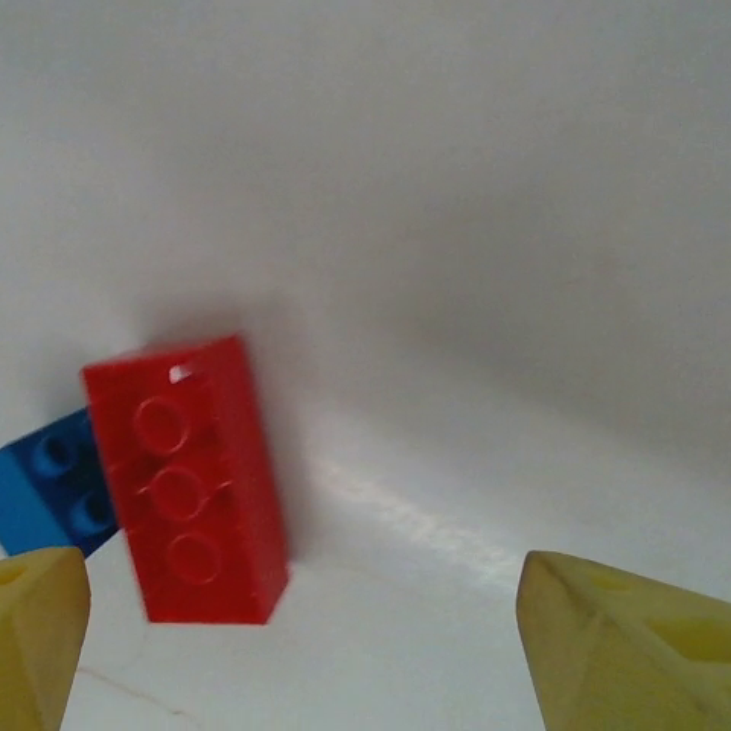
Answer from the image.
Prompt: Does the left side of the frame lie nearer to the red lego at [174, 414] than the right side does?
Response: yes

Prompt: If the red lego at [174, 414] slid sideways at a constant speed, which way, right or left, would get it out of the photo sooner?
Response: left

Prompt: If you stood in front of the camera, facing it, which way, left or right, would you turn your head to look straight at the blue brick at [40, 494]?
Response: right

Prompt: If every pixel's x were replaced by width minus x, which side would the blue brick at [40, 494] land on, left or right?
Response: right

